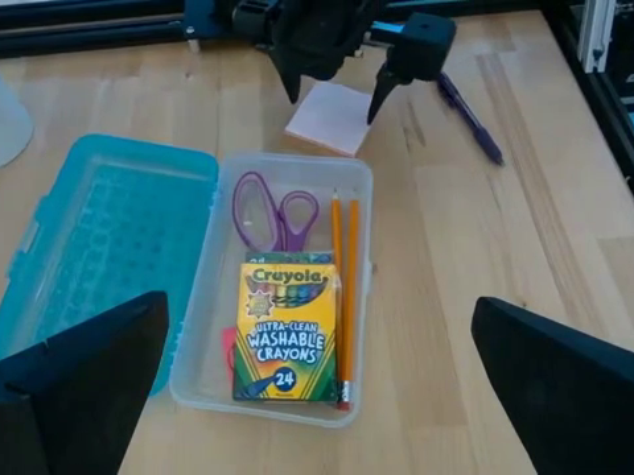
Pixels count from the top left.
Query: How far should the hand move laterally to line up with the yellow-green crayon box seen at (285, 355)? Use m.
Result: left 0.008 m
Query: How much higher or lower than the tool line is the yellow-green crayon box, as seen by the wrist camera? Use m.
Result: down 0.117 m
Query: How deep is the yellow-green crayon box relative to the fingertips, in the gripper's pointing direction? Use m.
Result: 0.151 m
